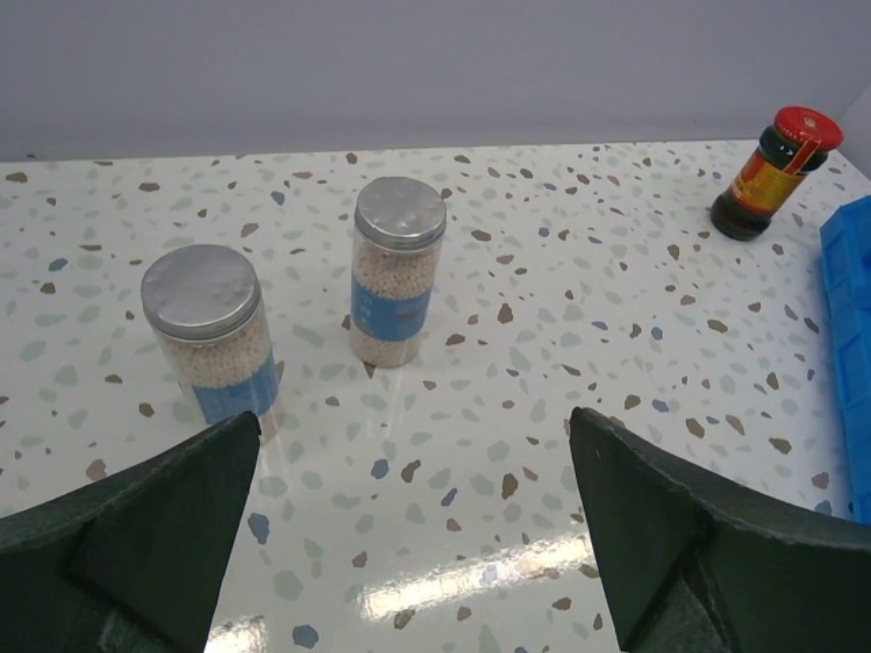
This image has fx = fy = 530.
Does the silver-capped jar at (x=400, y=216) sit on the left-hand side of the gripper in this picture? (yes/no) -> yes
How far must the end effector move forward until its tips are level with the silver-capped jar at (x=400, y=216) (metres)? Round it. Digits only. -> 0.19
